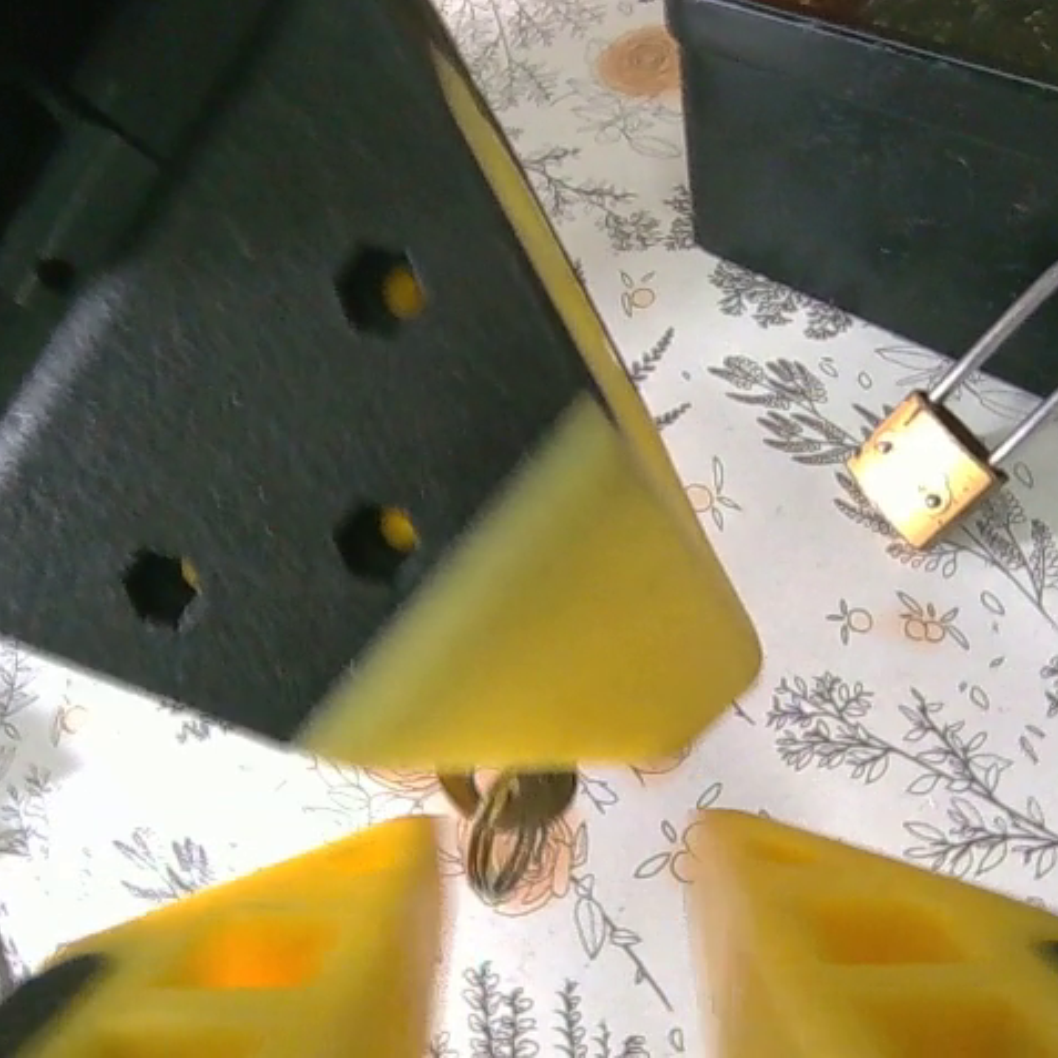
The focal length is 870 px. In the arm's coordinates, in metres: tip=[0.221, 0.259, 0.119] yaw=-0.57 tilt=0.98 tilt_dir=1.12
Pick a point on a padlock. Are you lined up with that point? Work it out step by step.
Padlock: pixel (921, 469)
Going straight down, the gripper lands at: (572, 855)
Error right in the image ≈ 0.070 m
Error up in the image ≈ 0.096 m
Image right, in the arm's axes = (cos(yaw), sin(yaw)) = (cos(-0.57), sin(-0.57)) = (0.842, -0.540)
Image up, in the arm's axes = (-sin(yaw), cos(yaw)) = (0.540, 0.842)
Move = error right × image right + error up × image up = 0.070 × (0.842, -0.540) + 0.096 × (0.540, 0.842) = (0.111, 0.043) m
New position = tip + move = (0.221, 0.259) + (0.111, 0.043) = (0.332, 0.302) m
Distance to move = √(0.111² + 0.043²) = 0.119 m
Lined up (within 0.02 m)? 0.119 ≥ 0.02, so no
